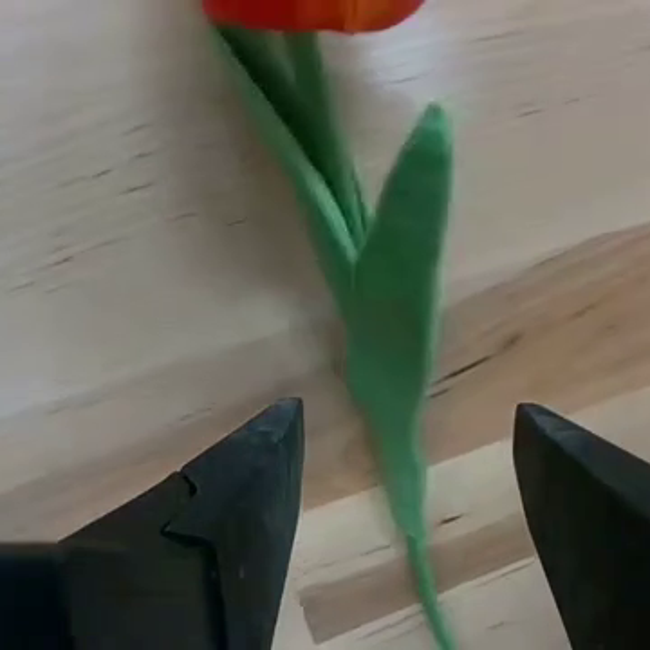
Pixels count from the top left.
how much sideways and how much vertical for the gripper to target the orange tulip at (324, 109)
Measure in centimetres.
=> The offset is 1.7 cm to the left and 5.7 cm up.
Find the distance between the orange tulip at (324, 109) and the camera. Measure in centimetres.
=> 9.1 cm or so.
